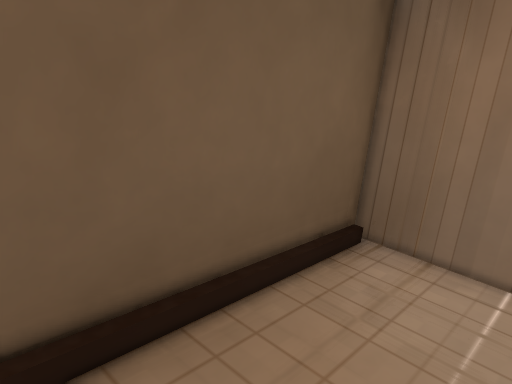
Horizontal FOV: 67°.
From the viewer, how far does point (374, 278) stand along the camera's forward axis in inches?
46.19

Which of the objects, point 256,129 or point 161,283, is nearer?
point 161,283

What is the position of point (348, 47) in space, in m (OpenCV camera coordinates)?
(0.276, -0.432, 1.158)

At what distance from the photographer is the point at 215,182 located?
90.0cm

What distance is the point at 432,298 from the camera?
3.578 ft

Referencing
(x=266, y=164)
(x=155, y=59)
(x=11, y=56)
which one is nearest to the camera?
(x=11, y=56)

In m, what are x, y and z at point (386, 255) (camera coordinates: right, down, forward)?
(0.455, 0.221, 1.350)

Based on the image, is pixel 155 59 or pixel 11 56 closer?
pixel 11 56

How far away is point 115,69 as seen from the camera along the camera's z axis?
66.0 centimetres

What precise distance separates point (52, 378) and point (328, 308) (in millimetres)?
625

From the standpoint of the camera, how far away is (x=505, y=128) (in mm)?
1126

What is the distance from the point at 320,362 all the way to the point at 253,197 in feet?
1.394

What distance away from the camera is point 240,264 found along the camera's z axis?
104.8cm

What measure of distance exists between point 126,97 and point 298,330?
617mm

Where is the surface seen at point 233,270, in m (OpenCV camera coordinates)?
(-0.060, 0.209, 1.032)

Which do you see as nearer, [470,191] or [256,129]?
[256,129]

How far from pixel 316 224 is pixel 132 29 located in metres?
0.843

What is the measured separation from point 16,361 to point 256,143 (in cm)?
65.2

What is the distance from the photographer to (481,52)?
3.744ft

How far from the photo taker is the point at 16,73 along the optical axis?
0.556 meters

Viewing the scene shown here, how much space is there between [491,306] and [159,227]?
93.2 cm

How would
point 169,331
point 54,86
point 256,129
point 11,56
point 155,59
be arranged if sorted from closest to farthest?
point 11,56, point 54,86, point 155,59, point 169,331, point 256,129

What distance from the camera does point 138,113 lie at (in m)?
0.712
